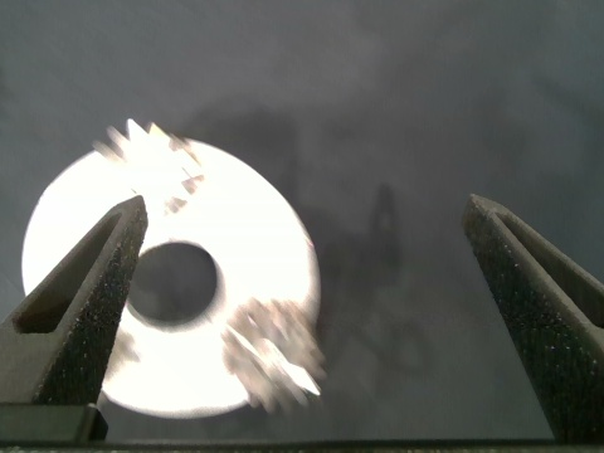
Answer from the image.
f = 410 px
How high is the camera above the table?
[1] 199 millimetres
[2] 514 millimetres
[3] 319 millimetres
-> 1
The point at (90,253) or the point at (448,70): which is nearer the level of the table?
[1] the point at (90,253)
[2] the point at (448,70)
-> 2
